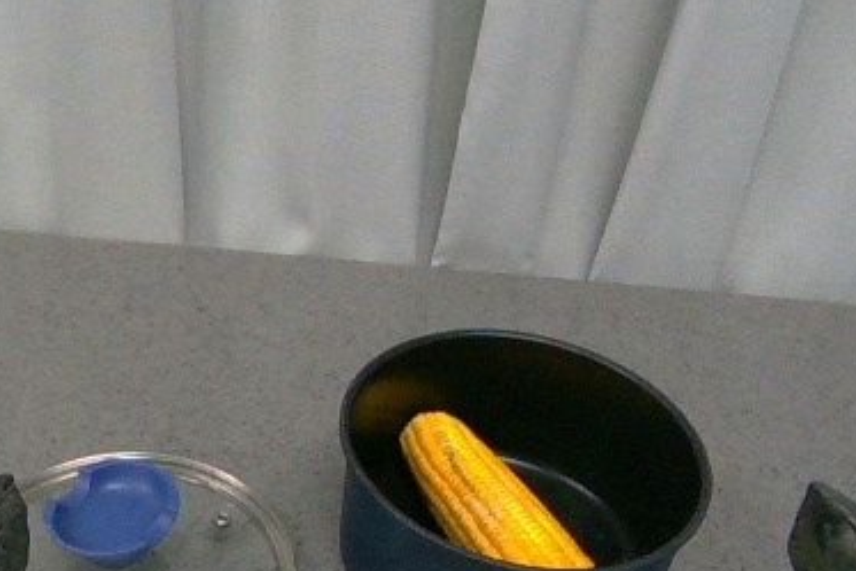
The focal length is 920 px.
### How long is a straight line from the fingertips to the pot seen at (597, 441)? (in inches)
roughly 16.5 in

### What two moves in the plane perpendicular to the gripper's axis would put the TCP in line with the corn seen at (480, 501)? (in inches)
The gripper should go 2.6 in right and 8.3 in down.

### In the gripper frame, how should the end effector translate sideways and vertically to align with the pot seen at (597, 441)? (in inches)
The sideways and vertical offset from the gripper's axis to the pot seen at (597, 441) is 5.6 in right and 8.9 in down.

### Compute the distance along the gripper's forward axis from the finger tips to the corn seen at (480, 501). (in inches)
10.0 in ahead.

